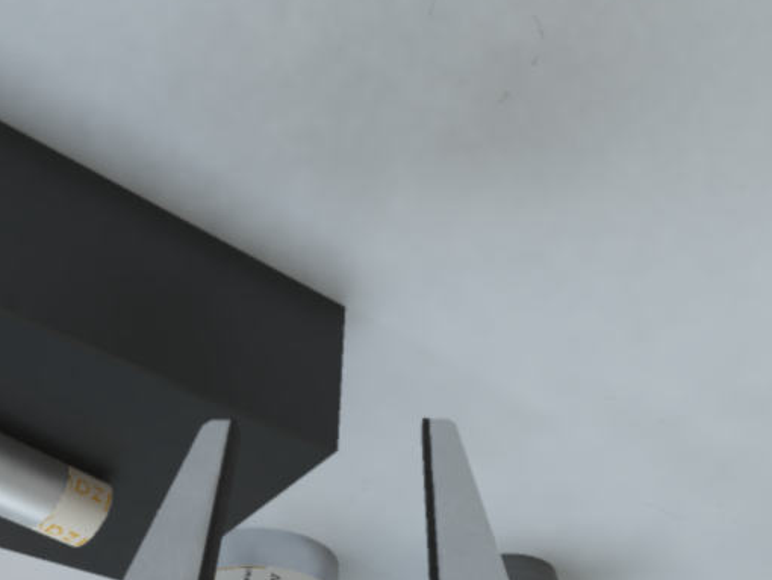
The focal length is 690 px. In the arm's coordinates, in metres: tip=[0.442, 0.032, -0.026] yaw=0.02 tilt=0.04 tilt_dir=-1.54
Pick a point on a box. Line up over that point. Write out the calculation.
Box: pixel (96, 332)
Spot straight below the gripper: (343, 218)
Error right in the picture ≈ -0.045 m
Error up in the picture ≈ 0.006 m, after correcting for the viewing angle (in raw pixels, the point is below the landing spot)
Picture right, in the arm's axes = (cos(yaw), sin(yaw)) = (cos(0.02), sin(0.02)) = (1.000, 0.020)
Picture up, in the arm's axes = (-sin(yaw), cos(yaw)) = (-0.020, 1.000)
Move = error right * picture right + error up * picture up = -0.045 * (1.000, 0.020) + 0.006 * (-0.020, 1.000) = (-0.045, 0.005) m
Target = tip + move = (0.442, 0.032) + (-0.045, 0.005) = (0.397, 0.037) m
Length of the move = sqrt((-0.045)^2 + 0.005^2) = 0.045 m
Already lined up (within 0.02 m)? 0.045 >= 0.02, so no
